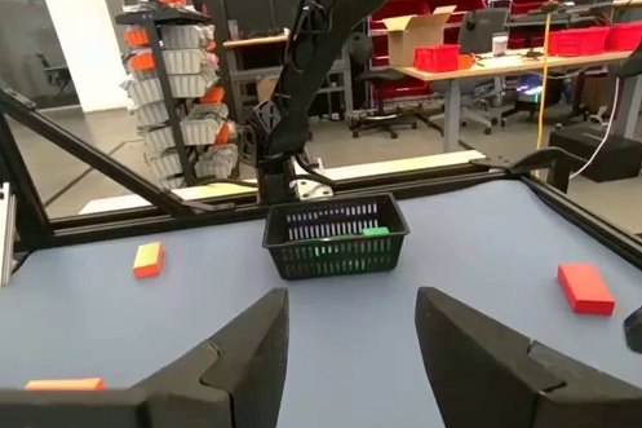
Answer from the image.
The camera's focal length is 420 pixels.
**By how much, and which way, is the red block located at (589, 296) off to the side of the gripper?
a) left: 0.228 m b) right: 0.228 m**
b

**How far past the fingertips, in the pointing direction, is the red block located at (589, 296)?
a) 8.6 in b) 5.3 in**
a

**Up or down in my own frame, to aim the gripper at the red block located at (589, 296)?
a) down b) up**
a

